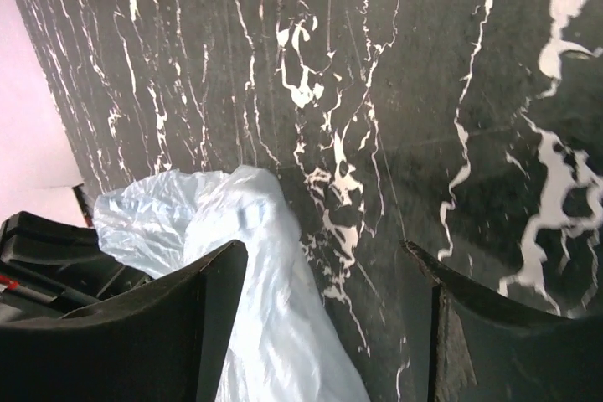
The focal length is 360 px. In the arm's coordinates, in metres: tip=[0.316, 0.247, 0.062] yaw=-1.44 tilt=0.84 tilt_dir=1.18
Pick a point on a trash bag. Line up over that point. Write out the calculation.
Trash bag: at (167, 219)
Where the gripper would land: (388, 206)
Error right in the picture ≈ -0.168 m
Error up in the picture ≈ -0.056 m
Picture right, in the arm's axes = (cos(yaw), sin(yaw)) = (cos(-1.44), sin(-1.44)) = (0.130, -0.991)
Picture up, in the arm's axes = (-sin(yaw), cos(yaw)) = (0.991, 0.130)
Move = error right × picture right + error up × picture up = -0.168 × (0.130, -0.991) + (-0.056) × (0.991, 0.130) = (-0.077, 0.159) m
Target = tip + move = (0.316, 0.247) + (-0.077, 0.159) = (0.239, 0.406) m
Length of the move = √((-0.077)² + 0.159²) = 0.177 m
Lined up already (within 0.02 m)? 0.177 ≥ 0.02, so no
